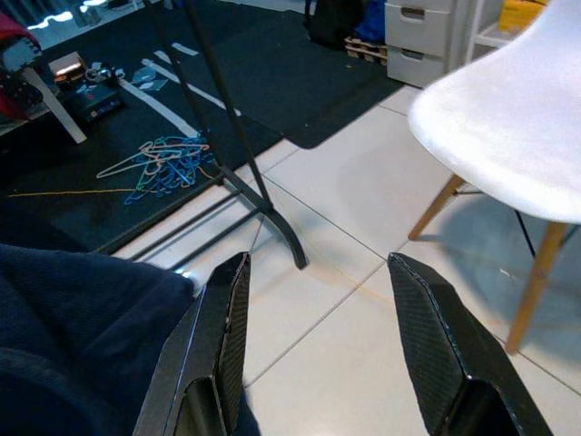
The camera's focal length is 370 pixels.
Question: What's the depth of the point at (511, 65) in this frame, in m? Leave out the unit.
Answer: 0.748

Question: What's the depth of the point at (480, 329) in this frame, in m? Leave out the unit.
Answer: 0.077

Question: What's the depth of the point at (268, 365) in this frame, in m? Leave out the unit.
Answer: 0.855

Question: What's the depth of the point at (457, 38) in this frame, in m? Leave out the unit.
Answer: 1.273

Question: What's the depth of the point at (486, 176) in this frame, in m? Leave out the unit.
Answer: 0.595

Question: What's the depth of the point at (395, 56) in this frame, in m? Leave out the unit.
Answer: 1.471

